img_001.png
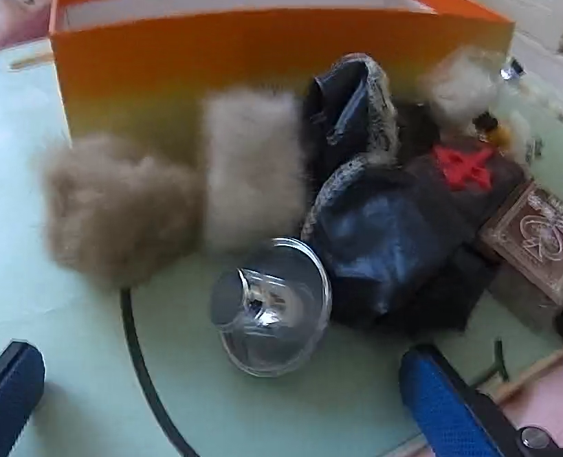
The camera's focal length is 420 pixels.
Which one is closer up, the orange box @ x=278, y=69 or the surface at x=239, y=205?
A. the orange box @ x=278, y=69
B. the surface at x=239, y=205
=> B. the surface at x=239, y=205
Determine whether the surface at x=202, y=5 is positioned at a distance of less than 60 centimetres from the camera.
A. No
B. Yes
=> B. Yes
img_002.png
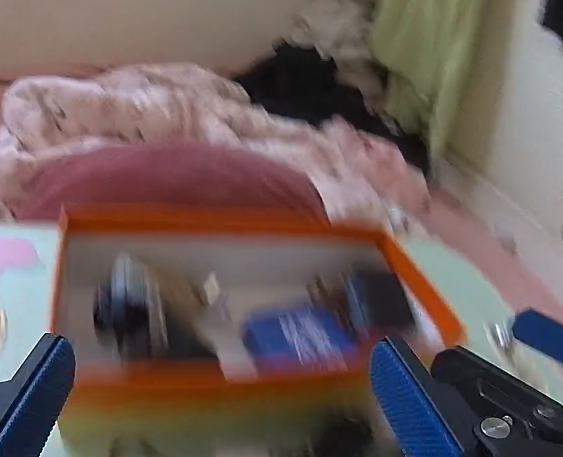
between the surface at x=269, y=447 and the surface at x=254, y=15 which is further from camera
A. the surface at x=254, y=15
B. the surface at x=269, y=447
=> A. the surface at x=254, y=15
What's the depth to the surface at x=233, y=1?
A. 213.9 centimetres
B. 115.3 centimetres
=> B. 115.3 centimetres
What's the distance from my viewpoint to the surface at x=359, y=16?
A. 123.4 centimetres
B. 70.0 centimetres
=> A. 123.4 centimetres
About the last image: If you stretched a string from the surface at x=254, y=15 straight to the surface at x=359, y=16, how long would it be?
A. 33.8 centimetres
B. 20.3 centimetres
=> A. 33.8 centimetres
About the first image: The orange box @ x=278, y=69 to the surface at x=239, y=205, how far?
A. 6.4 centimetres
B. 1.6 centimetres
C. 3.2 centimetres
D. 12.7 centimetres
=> A. 6.4 centimetres
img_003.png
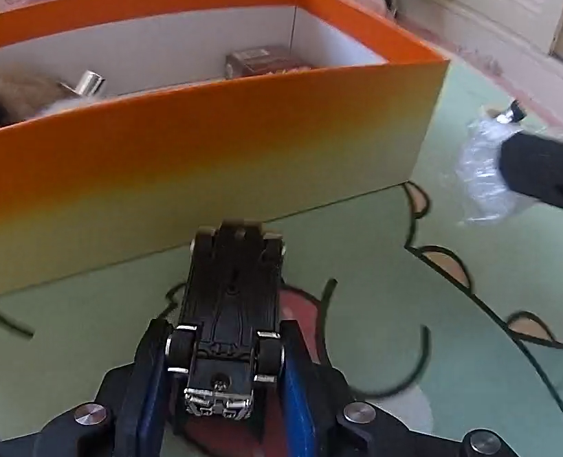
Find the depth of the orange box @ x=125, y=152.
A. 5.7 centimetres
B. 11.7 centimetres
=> B. 11.7 centimetres
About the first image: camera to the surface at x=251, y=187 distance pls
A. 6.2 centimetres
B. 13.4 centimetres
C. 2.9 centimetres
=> B. 13.4 centimetres
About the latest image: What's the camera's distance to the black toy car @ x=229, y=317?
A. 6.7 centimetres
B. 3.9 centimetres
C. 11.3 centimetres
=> C. 11.3 centimetres
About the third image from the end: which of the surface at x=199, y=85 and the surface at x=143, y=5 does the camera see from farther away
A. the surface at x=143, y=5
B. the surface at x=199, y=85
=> A. the surface at x=143, y=5
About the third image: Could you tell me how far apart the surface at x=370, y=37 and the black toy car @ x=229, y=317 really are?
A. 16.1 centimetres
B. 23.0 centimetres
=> A. 16.1 centimetres
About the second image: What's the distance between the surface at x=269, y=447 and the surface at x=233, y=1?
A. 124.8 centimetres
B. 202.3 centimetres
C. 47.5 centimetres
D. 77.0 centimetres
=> A. 124.8 centimetres
